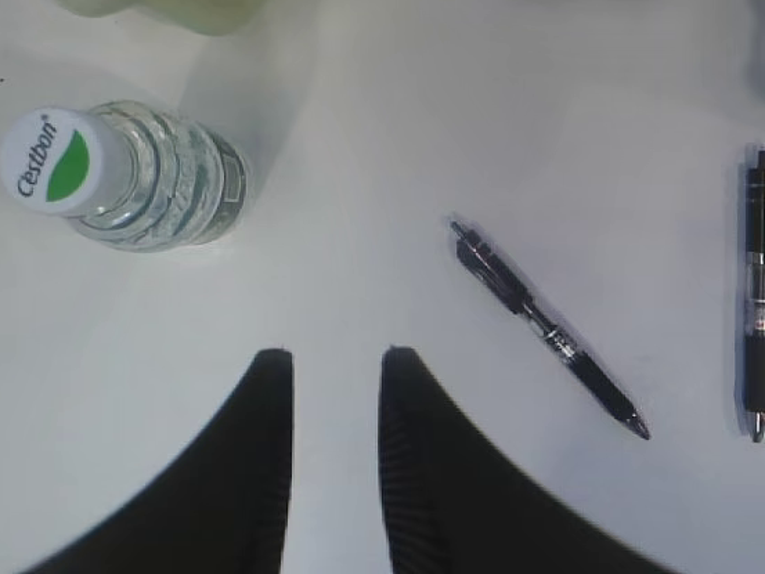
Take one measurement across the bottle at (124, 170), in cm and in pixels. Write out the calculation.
Physical size ≈ 5.2 cm
Opposite edges: (102, 242), (145, 105)
Size in pixels = √((145 - 102)² + (242 - 105)²) = 144 px
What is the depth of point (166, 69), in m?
0.375
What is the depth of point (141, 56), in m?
0.376
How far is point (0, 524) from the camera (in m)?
0.384
